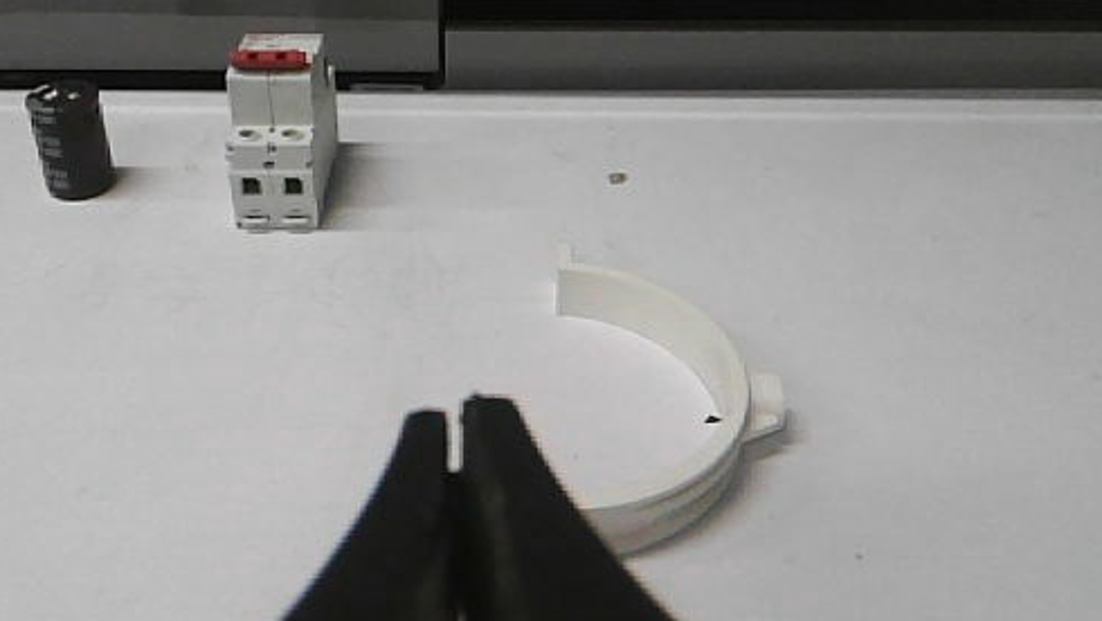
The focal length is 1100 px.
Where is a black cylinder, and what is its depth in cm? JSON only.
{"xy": [68, 140], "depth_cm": 47.9}
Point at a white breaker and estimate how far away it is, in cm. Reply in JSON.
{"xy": [282, 131], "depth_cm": 45.7}
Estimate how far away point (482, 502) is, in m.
0.09
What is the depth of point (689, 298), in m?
0.43
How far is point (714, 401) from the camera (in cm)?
37.8
